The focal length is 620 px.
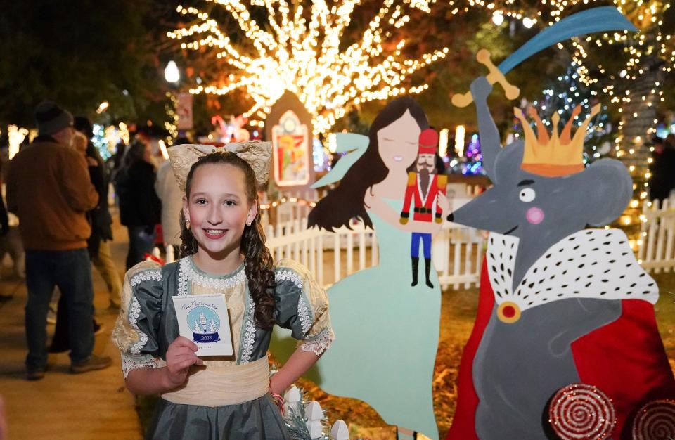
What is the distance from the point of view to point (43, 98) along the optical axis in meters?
17.3

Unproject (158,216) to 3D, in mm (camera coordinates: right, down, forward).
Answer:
(-2032, -36, 7098)

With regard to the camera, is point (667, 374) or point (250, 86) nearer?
point (667, 374)

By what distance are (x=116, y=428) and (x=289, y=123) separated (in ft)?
24.9

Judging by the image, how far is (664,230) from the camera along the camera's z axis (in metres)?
8.55

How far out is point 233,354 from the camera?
2.17 m

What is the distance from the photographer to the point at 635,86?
591cm

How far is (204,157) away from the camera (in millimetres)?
2229

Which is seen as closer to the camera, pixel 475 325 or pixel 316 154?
pixel 475 325

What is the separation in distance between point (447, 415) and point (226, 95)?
16.1 m

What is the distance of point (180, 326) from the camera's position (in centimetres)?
207

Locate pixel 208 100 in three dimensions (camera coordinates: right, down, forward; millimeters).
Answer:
(-3355, -3117, 16250)

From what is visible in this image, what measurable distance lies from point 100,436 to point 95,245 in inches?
102

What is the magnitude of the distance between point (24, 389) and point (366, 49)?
364 inches

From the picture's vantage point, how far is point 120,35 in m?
18.9

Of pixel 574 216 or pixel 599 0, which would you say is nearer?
pixel 574 216

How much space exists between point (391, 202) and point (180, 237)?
165 cm

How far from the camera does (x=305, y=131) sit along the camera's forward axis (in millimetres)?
11383

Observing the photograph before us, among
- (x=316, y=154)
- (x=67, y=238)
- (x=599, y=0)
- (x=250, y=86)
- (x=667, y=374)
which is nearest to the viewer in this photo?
(x=667, y=374)

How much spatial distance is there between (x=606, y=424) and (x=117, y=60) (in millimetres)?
19404

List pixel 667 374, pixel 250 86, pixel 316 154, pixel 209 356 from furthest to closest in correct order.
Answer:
1. pixel 316 154
2. pixel 250 86
3. pixel 667 374
4. pixel 209 356

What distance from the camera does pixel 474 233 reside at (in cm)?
838

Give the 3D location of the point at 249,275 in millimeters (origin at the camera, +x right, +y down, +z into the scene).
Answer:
(-314, 198, 2240)
